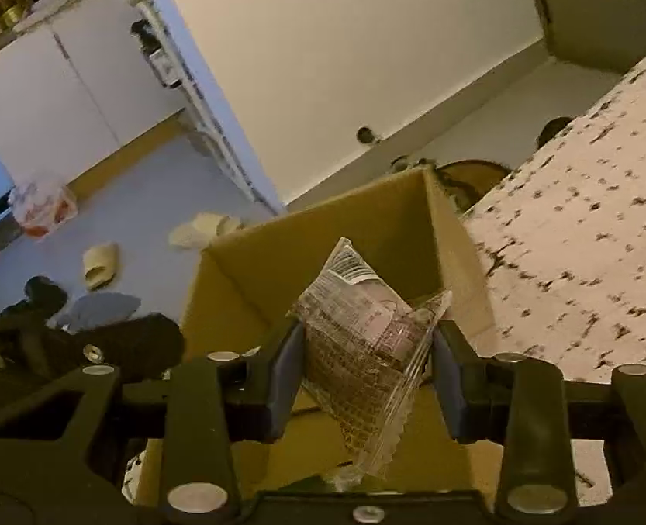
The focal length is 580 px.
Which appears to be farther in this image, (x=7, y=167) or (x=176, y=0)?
(x=7, y=167)

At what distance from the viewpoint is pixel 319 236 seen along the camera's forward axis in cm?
35.4

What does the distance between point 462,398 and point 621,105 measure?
0.436 meters

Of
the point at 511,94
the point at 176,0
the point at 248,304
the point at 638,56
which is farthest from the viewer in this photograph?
the point at 511,94

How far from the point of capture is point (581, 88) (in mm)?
1377

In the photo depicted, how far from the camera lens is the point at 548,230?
382 millimetres

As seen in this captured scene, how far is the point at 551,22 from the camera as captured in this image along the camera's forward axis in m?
1.480

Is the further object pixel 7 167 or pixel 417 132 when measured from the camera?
pixel 7 167

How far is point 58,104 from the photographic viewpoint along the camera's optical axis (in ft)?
7.171

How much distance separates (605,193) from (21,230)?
2.555 metres

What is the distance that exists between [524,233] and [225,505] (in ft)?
1.205

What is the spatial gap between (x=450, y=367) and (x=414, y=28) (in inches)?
55.78

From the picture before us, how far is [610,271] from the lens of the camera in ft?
1.097

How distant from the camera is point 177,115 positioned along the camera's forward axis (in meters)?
2.378

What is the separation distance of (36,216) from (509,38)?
1868 millimetres

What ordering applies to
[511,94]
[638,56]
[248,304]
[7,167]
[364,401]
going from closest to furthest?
[364,401] < [248,304] < [638,56] < [511,94] < [7,167]

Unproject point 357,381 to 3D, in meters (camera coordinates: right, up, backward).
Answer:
(0.008, -0.029, -0.136)

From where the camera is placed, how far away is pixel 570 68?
1.467m

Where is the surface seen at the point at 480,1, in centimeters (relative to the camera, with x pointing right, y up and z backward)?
(42.1, 69.9, -141.0)

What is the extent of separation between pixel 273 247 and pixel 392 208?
80mm

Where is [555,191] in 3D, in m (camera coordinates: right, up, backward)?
(0.172, 0.050, -0.403)

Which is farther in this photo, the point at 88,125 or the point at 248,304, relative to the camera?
the point at 88,125

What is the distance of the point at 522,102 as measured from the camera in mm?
1446
